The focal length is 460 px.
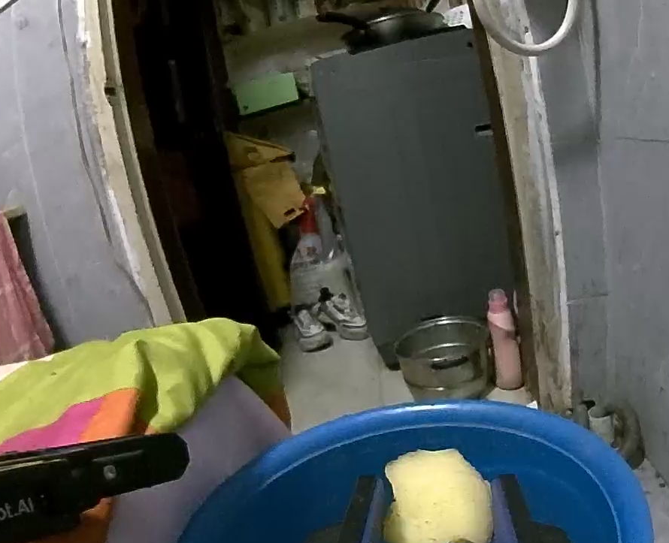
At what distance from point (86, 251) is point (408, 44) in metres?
0.837

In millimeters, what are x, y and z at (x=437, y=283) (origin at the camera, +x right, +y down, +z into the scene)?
(260, 29, 1162)

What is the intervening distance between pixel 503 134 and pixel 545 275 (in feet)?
0.897

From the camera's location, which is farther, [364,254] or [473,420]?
[364,254]

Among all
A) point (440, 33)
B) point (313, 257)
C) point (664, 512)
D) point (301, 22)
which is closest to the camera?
point (664, 512)

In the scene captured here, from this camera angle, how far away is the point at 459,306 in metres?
1.172

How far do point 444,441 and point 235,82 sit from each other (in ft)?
6.297

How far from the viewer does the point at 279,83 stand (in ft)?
5.917

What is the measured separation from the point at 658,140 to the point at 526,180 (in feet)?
0.887

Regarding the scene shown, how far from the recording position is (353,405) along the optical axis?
1.137 meters

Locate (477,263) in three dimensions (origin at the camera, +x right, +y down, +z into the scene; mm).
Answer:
(362, -27, 1144)

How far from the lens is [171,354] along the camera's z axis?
0.956 ft

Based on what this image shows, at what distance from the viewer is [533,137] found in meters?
0.712

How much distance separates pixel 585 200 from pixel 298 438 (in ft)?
2.158

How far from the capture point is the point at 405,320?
1.191 metres

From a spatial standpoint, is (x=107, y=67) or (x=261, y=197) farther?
(x=261, y=197)

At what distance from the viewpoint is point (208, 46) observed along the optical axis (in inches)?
63.13

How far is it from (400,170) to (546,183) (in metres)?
0.432

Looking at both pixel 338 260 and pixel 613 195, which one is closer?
pixel 613 195

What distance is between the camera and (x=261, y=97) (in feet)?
5.960

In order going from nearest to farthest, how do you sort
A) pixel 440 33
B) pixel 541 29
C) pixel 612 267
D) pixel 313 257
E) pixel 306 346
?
pixel 541 29, pixel 612 267, pixel 440 33, pixel 306 346, pixel 313 257

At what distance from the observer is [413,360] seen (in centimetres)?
99.6

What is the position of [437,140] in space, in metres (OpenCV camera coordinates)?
(0.238, -0.328, 1.085)
